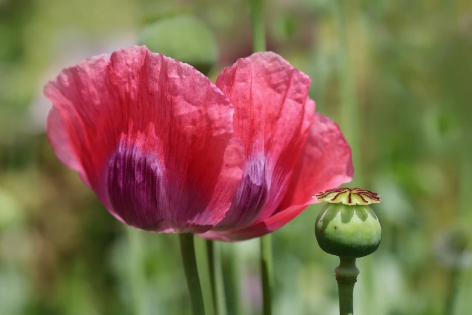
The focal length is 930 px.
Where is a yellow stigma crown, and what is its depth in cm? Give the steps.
Position in the image: (348, 196)
Edge pixels: (314, 195), (380, 197)
Span in pixels = √((380 - 314)² + (197 - 195)²) = 66 px
Actual span ≈ 2.1 cm
Depth = focal length × actual span / span in pixels = 930 × 2.1 / 66 = 29.6 cm
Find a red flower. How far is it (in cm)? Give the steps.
Position in the image: (196, 143)
Edge pixels: (49, 116), (351, 167)
Span in pixels = √((351 - 49)² + (167 - 116)²) = 306 px
Actual span ≈ 11.4 cm
Depth = focal length × actual span / span in pixels = 930 × 11.4 / 306 = 34.6 cm
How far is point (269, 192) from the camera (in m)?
0.358
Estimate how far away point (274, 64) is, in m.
0.350
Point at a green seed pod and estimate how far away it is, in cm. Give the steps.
Position in the image: (348, 222)
Edge pixels: (342, 188), (354, 257)
Span in pixels = √((354 - 342)² + (257 - 188)²) = 70 px
Actual span ≈ 2.3 cm
Depth = focal length × actual span / span in pixels = 930 × 2.3 / 70 = 30.6 cm
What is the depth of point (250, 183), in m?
0.351
